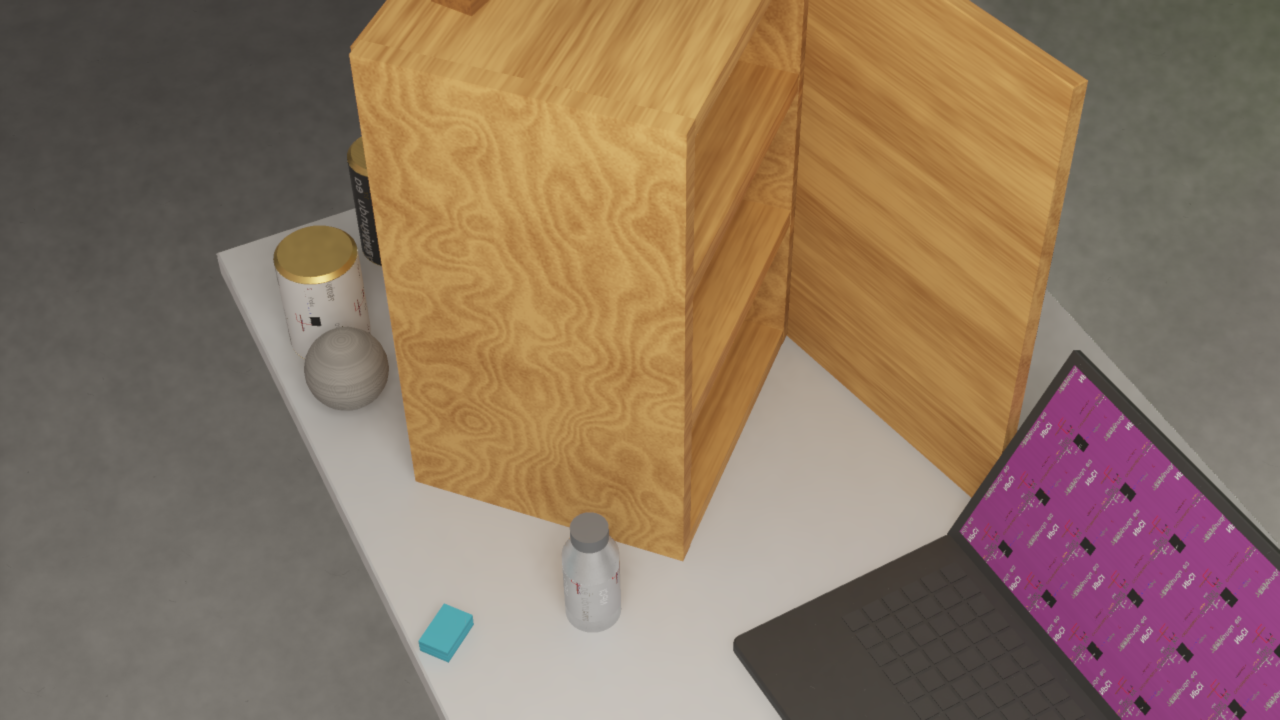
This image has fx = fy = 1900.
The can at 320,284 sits 1.65 m from the camera.
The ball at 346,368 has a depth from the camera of 1.64 m.
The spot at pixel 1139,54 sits 3.05 m from the camera.
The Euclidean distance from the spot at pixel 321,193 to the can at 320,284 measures 1.22 m.
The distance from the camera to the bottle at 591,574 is 1.47 m.
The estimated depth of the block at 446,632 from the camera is 1.51 m.
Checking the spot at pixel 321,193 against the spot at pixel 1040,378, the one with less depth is the spot at pixel 1040,378.
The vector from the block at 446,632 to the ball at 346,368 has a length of 0.26 m.
